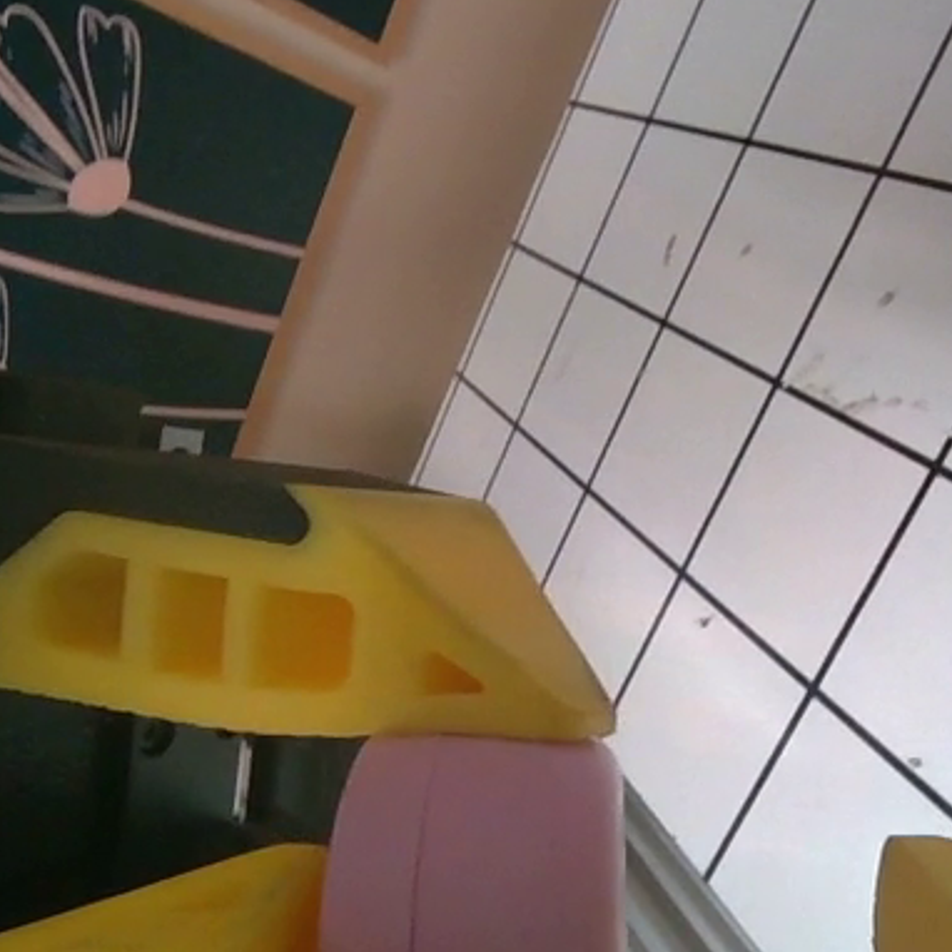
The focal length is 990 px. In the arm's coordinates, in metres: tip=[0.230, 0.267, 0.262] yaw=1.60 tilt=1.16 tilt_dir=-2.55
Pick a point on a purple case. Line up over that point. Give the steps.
Purple case: pixel (467, 930)
Where the gripper would land: (606, 892)
Gap right in the image ≈ 0.006 m (measured in the arm's xy plane; from this camera angle, the point appears left of the landing spot)
Gap up in the image ≈ -0.004 m
Image right, in the arm's axes = (cos(yaw), sin(yaw)) = (cos(1.60), sin(1.60)) = (-0.029, 1.000)
Image up, in the arm's axes = (-sin(yaw), cos(yaw)) = (-1.000, -0.029)
Move = gap right × image right + gap up × image up = 0.006 × (-0.029, 1.000) + (-0.004) × (-1.000, -0.029) = (0.004, 0.006) m
New position = tip + move = (0.230, 0.267) + (0.004, 0.006) = (0.234, 0.273) m
Distance to move = √(0.004² + 0.006²) = 0.007 m
Already lined up (within 0.02 m)? 0.007 < 0.02, so yes
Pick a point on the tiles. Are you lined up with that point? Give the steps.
Tiles: pixel (910, 544)
Where the gripper would land: (606, 892)
Gap right in the image ≈ -0.116 m (measured in the arm's xy plane; from this camera angle, the point appears right of the landing spot)
Gap up in the image ≈ 0.140 m
Image right, in the arm's axes = (cos(yaw), sin(yaw)) = (cos(1.60), sin(1.60)) = (-0.029, 1.000)
Image up, in the arm's axes = (-sin(yaw), cos(yaw)) = (-1.000, -0.029)
Move = gap right × image right + gap up × image up = -0.116 × (-0.029, 1.000) + 0.140 × (-1.000, -0.029) = (-0.137, -0.120) m
New position = tip + move = (0.230, 0.267) + (-0.137, -0.120) = (0.093, 0.147) m
Distance to move = √((-0.137)² + (-0.120)²) = 0.182 m
Lined up (within 0.02 m)? 0.182 ≥ 0.02, so no
